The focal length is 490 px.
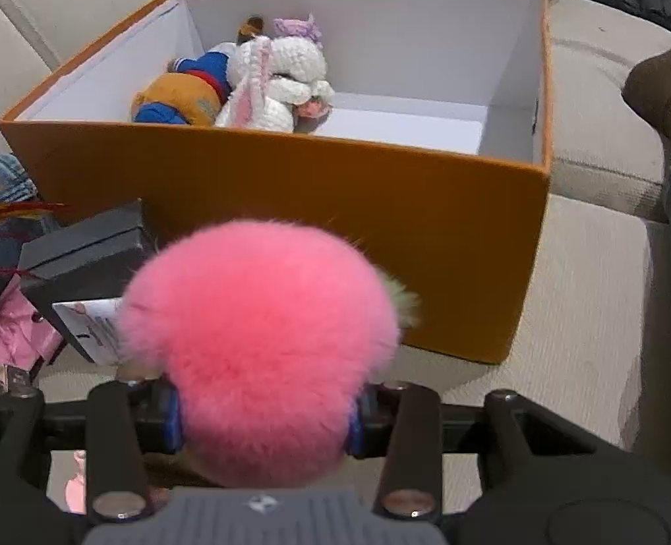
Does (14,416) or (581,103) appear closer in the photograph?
(14,416)

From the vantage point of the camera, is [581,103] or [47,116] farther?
[581,103]

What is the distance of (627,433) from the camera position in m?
0.197

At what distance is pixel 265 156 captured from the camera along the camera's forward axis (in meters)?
0.178

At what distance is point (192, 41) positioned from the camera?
15.30 inches

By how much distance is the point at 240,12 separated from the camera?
36.1 centimetres

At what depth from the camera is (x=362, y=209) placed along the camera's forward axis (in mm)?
182

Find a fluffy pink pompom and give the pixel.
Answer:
(262, 354)

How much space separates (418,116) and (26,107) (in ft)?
0.912

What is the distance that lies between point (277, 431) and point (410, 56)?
0.317 meters

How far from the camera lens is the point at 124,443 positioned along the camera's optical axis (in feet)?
0.227

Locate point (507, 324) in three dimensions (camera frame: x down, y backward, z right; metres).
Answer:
(0.022, -0.200, 0.073)

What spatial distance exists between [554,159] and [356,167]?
0.748 ft

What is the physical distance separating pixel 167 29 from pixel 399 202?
0.301 m

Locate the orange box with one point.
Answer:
[341,222]

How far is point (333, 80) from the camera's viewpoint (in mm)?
385

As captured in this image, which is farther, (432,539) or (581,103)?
(581,103)

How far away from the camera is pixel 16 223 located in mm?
301

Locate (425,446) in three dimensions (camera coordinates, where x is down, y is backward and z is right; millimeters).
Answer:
(28, -76, 15)
